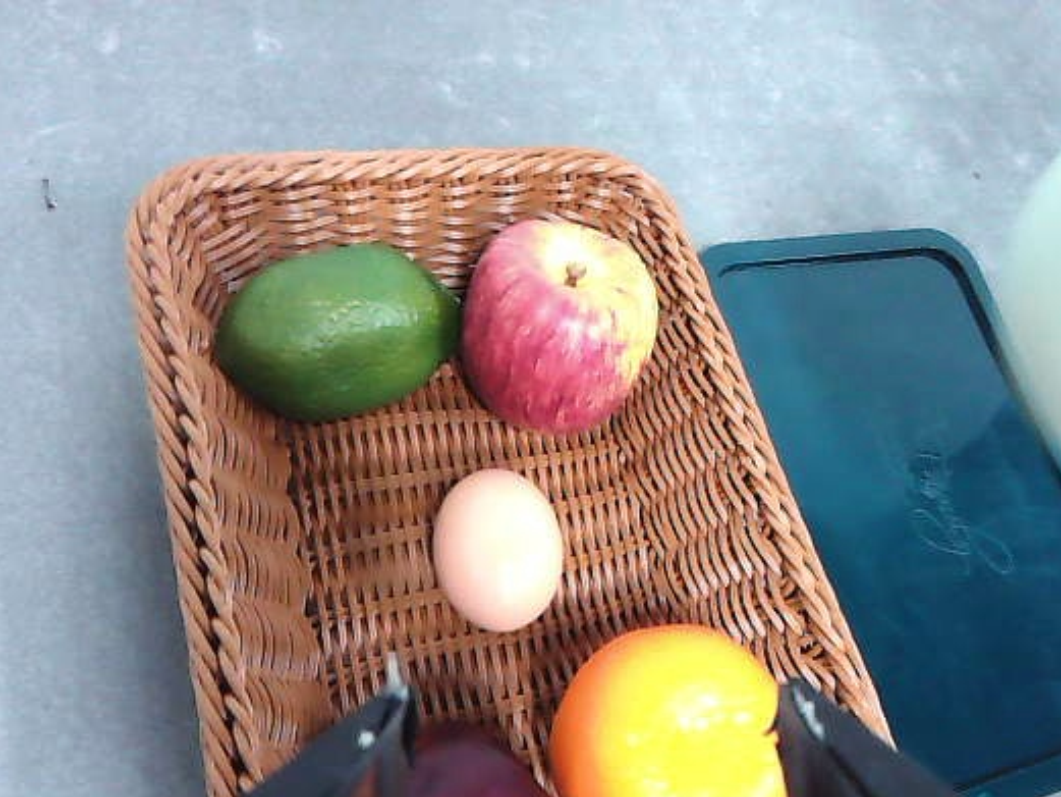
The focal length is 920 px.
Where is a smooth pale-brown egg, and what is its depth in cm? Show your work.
Pixel: (495, 549)
Edges: (497, 469), (497, 632)
Span in pixels = 632 - 469 = 163 px
True span: about 5.7 cm
Depth = focal length * true span / span in pixels = 920 * 5.7 / 163 = 32.2 cm
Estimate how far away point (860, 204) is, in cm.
49.5
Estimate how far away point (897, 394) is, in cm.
44.1
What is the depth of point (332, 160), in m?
0.333
